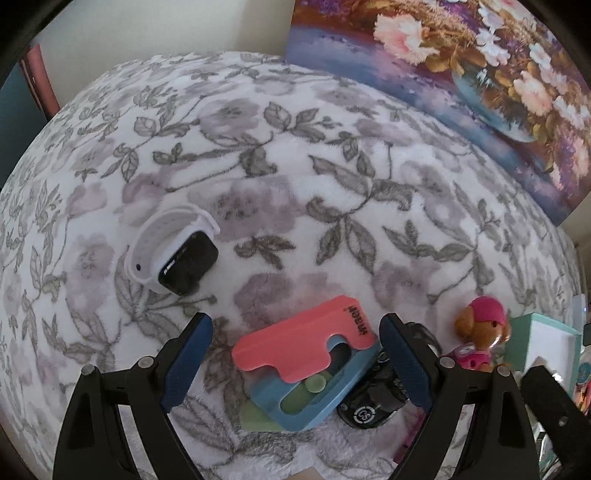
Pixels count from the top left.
The distance between the lens and the spot at (180, 351) is 7.7 cm.
The camera sees the spot at (119, 262) at a depth of 12.4 cm.
The depth of the spot at (469, 132) is 21.9 cm.
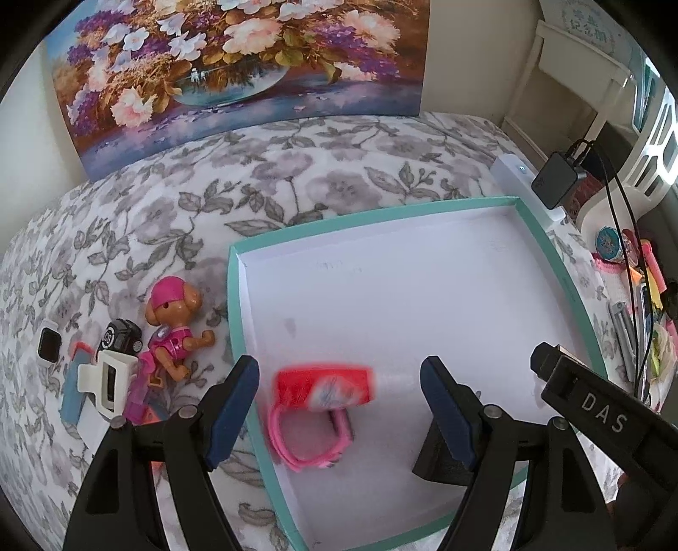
The distance between the lens and the spot at (357, 148) is 28.3 cm.
The camera sees the spot at (512, 333) at a depth of 18.3 cm.
The depth of the spot at (315, 500) is 13.1 cm.
